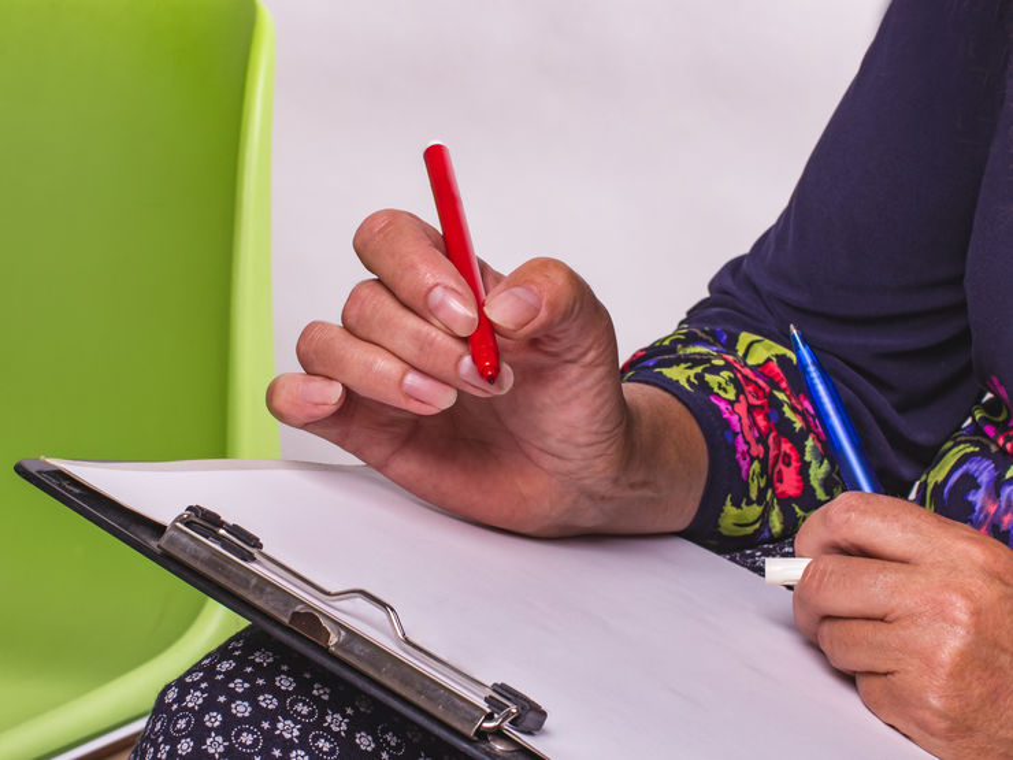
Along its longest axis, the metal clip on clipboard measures 13.1 centimeters.
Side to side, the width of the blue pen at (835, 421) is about 1.1 centimeters.
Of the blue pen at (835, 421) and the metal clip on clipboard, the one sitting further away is the blue pen.
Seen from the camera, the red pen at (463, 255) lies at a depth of 63.8 centimeters.
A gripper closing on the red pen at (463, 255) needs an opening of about 1.0 centimeters.
